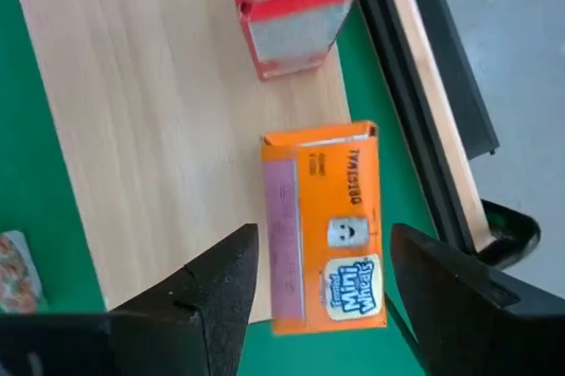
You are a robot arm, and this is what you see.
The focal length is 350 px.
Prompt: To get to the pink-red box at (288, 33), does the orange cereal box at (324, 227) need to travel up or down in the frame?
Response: Up

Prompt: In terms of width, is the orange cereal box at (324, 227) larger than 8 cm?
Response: No

